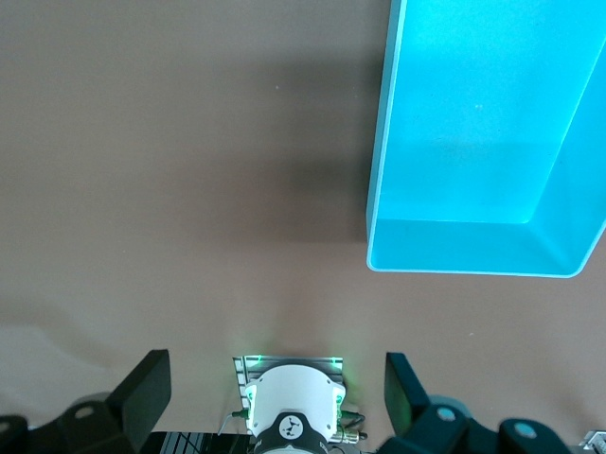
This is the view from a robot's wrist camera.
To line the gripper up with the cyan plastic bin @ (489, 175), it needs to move 24.2 centimeters right.
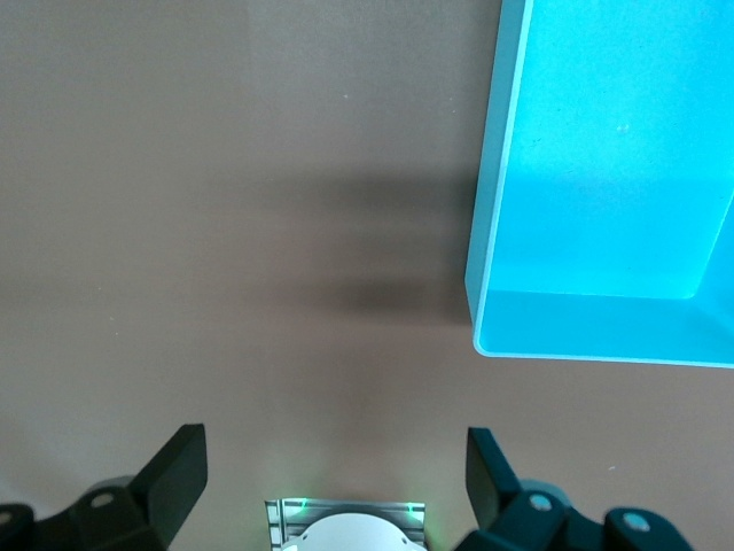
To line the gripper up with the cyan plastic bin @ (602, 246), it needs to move 22.4 centimeters right.
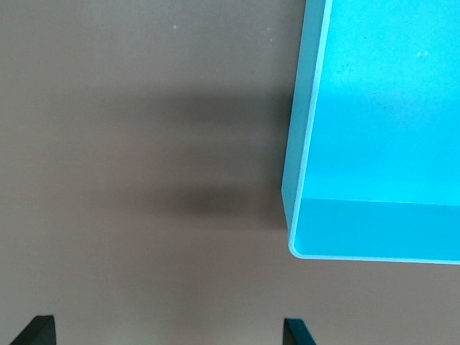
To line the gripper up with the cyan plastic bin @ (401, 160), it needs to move 22.0 centimeters right.
